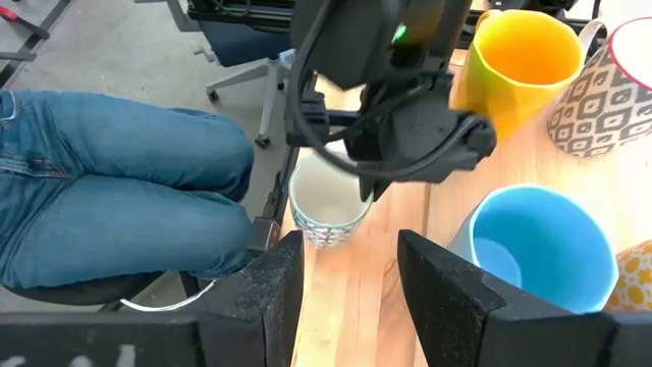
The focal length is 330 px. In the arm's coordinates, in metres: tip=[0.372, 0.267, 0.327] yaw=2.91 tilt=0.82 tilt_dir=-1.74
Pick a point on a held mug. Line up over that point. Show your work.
Held mug: pixel (326, 208)
Spot straight below the gripper: (347, 321)
Gap right in the picture: about -0.020 m
Gap up in the picture: about 0.102 m
Picture right, in the arm's axes = (cos(yaw), sin(yaw)) = (cos(2.91), sin(2.91)) = (-0.973, 0.230)
Picture up, in the arm's axes = (-sin(yaw), cos(yaw)) = (-0.230, -0.973)
Move = gap right * picture right + gap up * picture up = -0.020 * (-0.973, 0.230) + 0.102 * (-0.230, -0.973) = (-0.004, -0.104) m
Target = tip + move = (0.372, 0.267) + (-0.004, -0.104) = (0.368, 0.163) m
Distance to move = sqrt((-0.004)^2 + (-0.104)^2) = 0.104 m
Lined up to begin with (within 0.02 m)? 0.104 >= 0.02, so no
